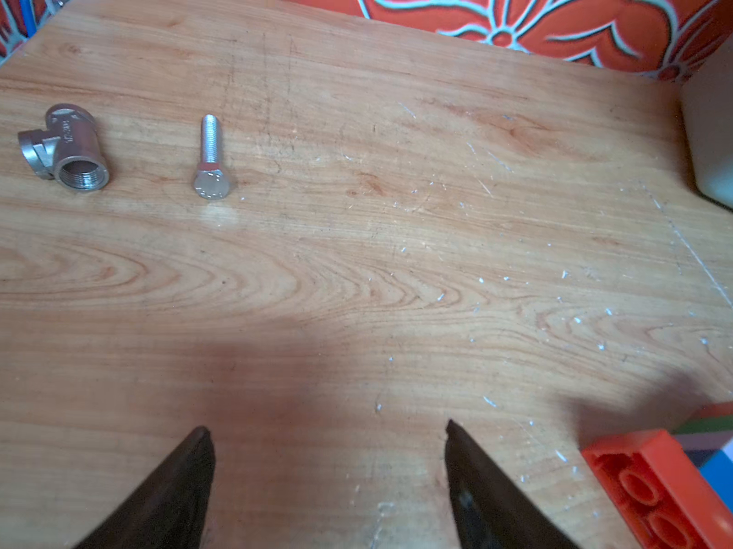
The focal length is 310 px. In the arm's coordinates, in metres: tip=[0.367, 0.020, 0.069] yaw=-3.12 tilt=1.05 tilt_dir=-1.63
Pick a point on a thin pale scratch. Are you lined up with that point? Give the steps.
Thin pale scratch: at (678, 233)
Where the gripper would land if lowered straight down: (309, 451)
Error right in the image ≈ 0.288 m
Error up in the image ≈ 0.141 m
Image right, in the arm's axes = (cos(yaw), sin(yaw)) = (cos(-3.12), sin(-3.12)) = (-1.000, -0.022)
Image up, in the arm's axes = (-sin(yaw), cos(yaw)) = (0.022, -1.000)
Move = error right · image right + error up · image up = 0.288 · (-1.000, -0.022) + 0.141 · (0.022, -1.000) = (-0.285, -0.147) m
Goal = tip + move = (0.367, 0.020) + (-0.285, -0.147) = (0.082, -0.127) m
Length of the move = √((-0.285)² + (-0.147)²) = 0.321 m
Lined up (within 0.02 m)? 0.321 ≥ 0.02, so no
